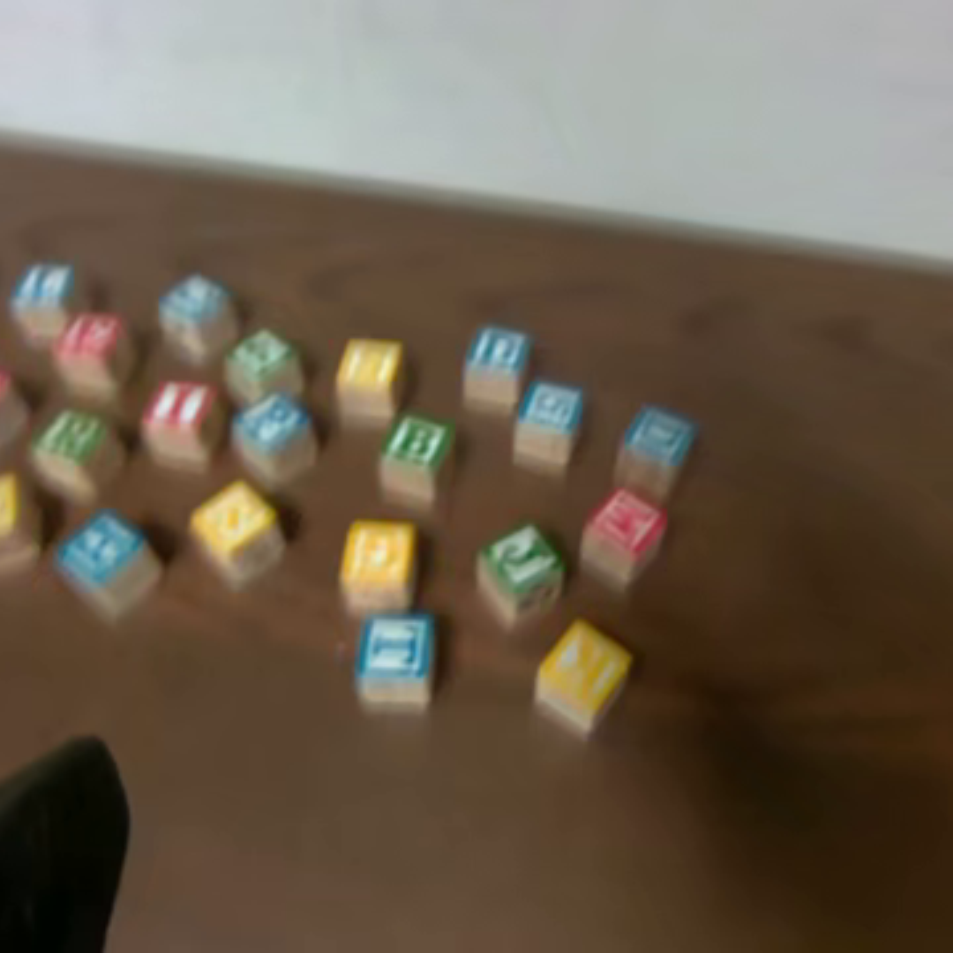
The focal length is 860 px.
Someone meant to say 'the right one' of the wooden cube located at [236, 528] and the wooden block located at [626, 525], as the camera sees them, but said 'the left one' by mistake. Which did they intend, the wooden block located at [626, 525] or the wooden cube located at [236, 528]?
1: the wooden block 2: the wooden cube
1
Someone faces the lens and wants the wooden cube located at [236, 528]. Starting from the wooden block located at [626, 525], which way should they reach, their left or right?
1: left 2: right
2
